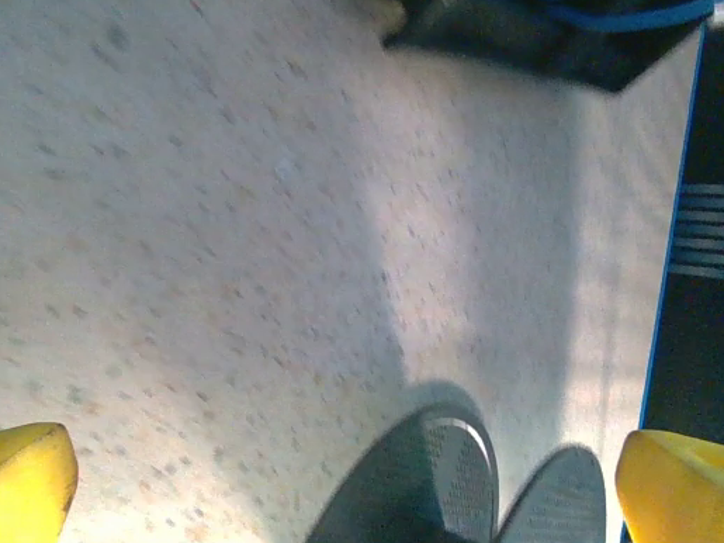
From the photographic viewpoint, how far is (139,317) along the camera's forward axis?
0.14 m

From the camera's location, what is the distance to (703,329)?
722mm

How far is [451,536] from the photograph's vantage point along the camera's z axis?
0.26m

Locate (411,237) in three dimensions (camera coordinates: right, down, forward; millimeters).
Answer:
(22, -15, 243)

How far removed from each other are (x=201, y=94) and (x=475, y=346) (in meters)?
0.21

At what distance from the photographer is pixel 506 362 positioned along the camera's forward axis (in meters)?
0.34

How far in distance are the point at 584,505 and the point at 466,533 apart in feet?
0.27

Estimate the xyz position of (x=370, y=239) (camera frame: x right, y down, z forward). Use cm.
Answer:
(0.3, -1.3, 22.1)

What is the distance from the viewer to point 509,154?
0.31 metres

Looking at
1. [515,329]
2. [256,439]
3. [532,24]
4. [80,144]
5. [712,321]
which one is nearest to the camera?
[80,144]

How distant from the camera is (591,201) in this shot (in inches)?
17.06

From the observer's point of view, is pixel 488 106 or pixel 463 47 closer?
pixel 463 47

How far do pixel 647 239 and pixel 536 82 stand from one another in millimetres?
350

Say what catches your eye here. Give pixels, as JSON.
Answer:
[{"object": "grey ring-shaped spool", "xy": [435, 511]}]

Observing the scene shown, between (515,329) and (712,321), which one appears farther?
(712,321)

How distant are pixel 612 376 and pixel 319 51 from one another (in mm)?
485

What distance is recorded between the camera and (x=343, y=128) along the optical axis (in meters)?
0.20

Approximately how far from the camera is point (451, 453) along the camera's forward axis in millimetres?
295
